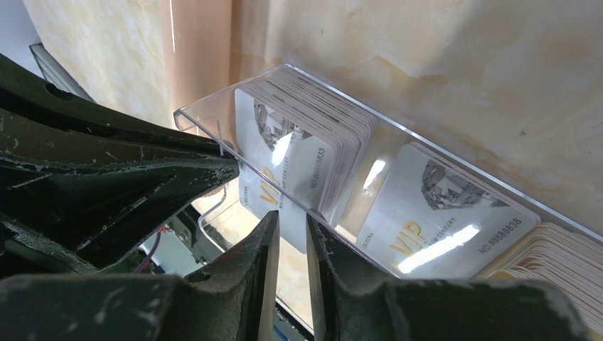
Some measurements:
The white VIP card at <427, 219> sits 14.0 cm from the camera.
